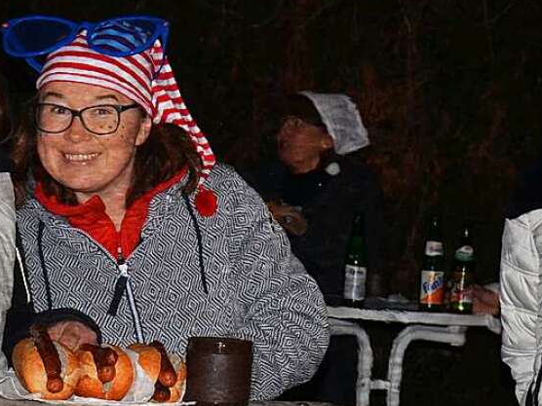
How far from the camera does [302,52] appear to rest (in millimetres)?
9120

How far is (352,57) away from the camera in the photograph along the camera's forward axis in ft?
29.8

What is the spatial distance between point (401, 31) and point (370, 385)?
3.39 m

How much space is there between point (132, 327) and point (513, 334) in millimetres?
1337

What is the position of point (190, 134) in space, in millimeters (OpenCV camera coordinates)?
(-185, -157, 3228)

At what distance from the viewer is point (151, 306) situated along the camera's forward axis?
3042 millimetres

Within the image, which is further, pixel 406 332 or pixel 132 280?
pixel 406 332

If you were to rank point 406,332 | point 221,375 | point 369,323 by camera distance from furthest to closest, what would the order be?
point 369,323, point 406,332, point 221,375

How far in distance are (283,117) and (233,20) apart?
229 cm

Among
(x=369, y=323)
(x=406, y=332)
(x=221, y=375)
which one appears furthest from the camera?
(x=369, y=323)

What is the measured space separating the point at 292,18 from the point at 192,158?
6.08 metres

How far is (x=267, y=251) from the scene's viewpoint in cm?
310

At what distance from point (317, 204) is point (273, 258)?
150 inches

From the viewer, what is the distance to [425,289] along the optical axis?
20.2ft

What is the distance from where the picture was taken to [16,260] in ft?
9.90

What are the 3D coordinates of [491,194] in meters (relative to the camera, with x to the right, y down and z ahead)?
(1.37, -0.05, 8.80)

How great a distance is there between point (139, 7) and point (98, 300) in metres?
6.49

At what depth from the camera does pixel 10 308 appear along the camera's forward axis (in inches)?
118

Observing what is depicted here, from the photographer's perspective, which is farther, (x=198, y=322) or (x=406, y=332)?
(x=406, y=332)

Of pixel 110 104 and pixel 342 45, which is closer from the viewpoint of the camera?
pixel 110 104

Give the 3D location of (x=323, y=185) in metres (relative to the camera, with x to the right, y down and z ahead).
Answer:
(0.26, -0.09, 6.99)

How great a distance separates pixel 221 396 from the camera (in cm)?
280

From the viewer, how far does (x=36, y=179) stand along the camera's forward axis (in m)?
3.14
